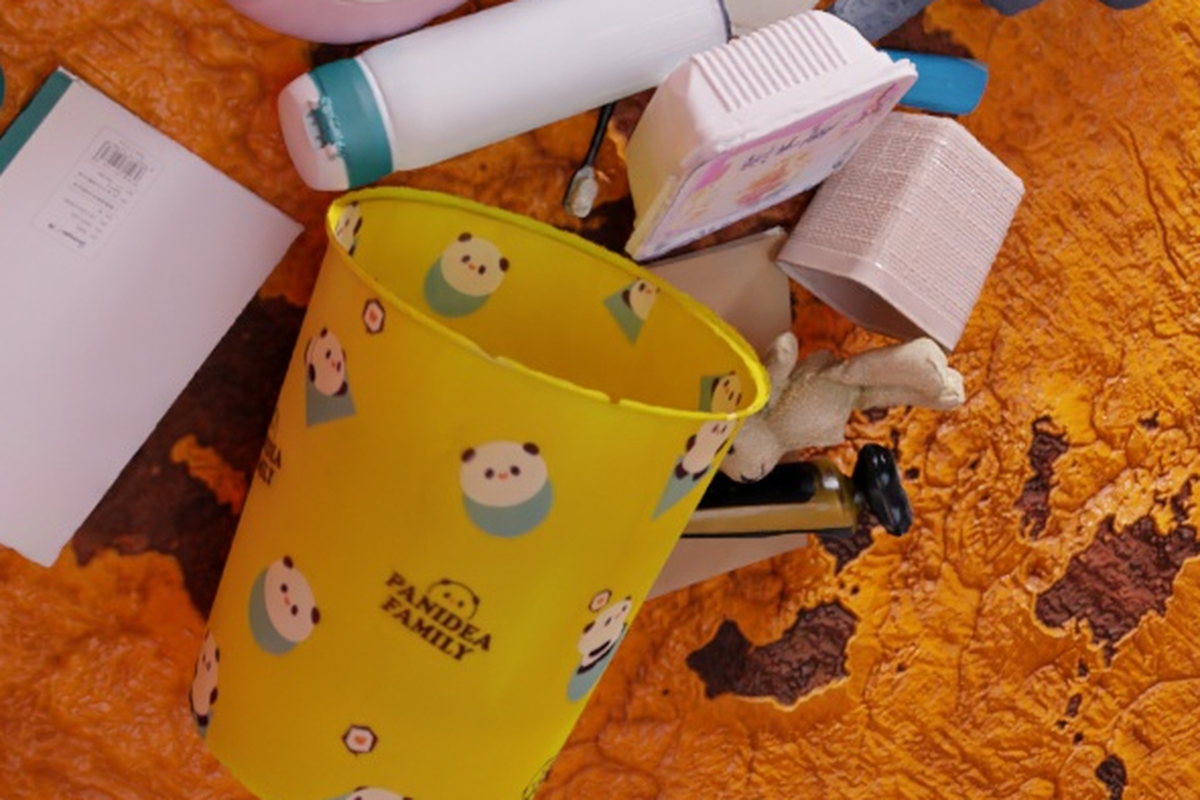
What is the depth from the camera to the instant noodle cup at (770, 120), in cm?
97.8
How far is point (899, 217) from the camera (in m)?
1.025
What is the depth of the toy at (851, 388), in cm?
105.3
